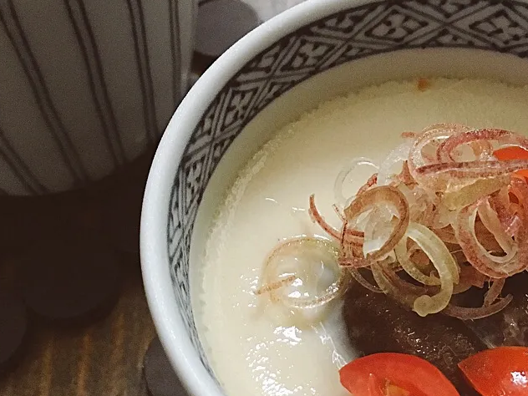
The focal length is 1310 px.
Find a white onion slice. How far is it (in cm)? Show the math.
Pixel: (302, 279)
Edge pixels: (281, 317), (324, 240)
Size in the image = √((324 − 281)² + (317 − 240)²) = 88 px
Actual size ≈ 1.5 cm
Depth = focal length × actual size / size in the image = 1310 × 1.5 / 88 = 22.3 cm
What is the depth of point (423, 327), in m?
0.214
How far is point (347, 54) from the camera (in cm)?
23.9
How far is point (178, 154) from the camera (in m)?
0.212
